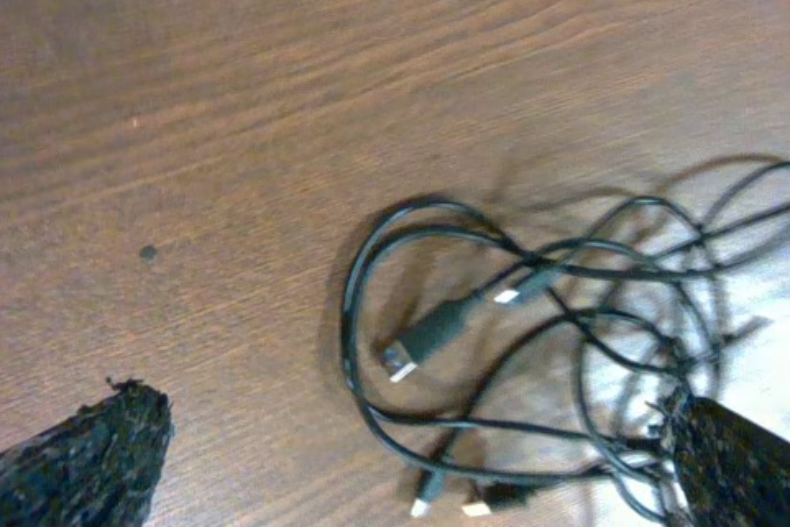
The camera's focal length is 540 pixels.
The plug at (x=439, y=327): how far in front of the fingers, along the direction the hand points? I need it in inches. ~4.3 inches
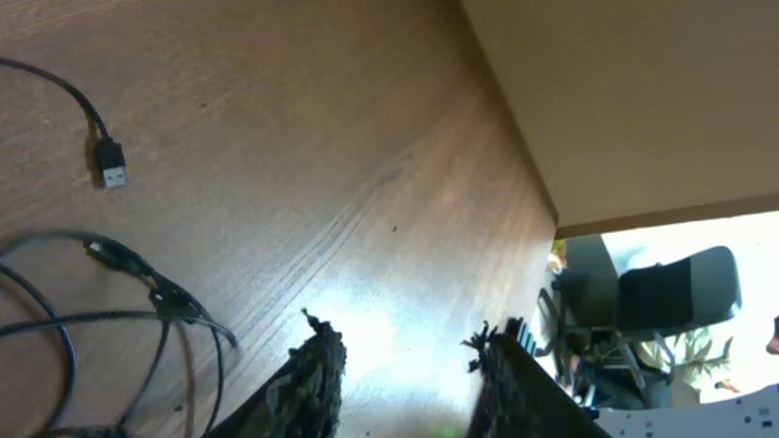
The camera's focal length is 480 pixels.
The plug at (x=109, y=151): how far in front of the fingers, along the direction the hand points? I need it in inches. ~9.0 inches
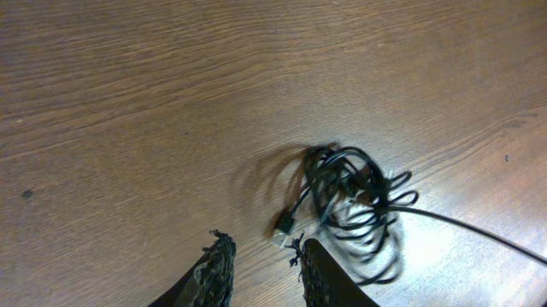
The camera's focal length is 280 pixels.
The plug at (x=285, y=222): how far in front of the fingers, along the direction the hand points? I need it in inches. ~5.2 inches
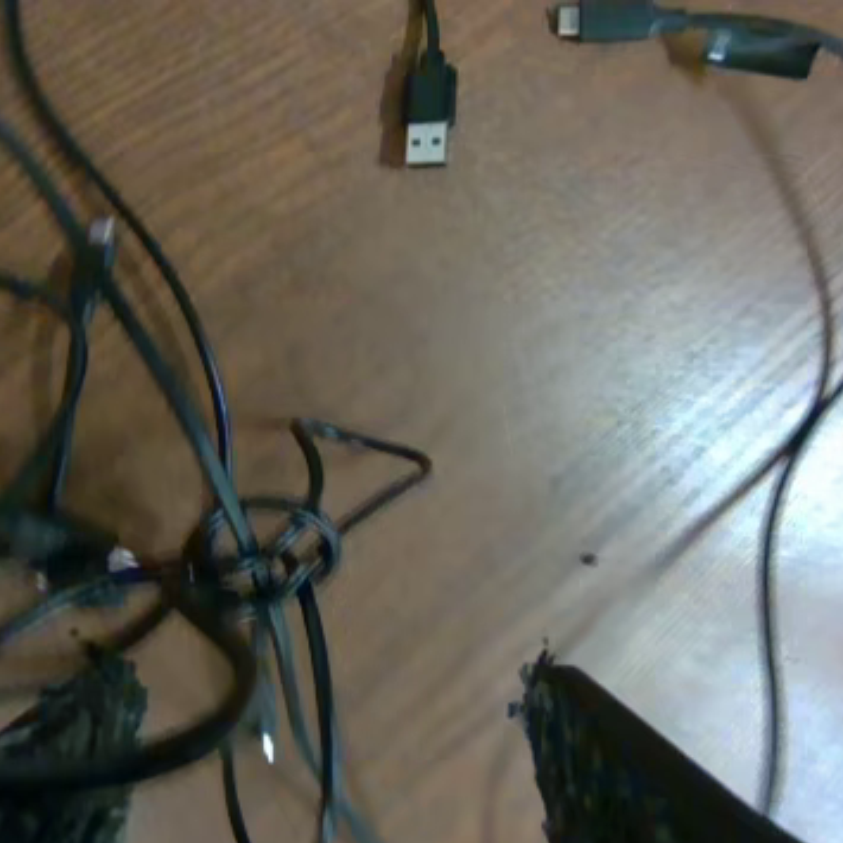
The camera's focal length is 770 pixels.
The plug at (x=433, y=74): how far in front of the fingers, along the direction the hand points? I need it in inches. ~7.0 inches
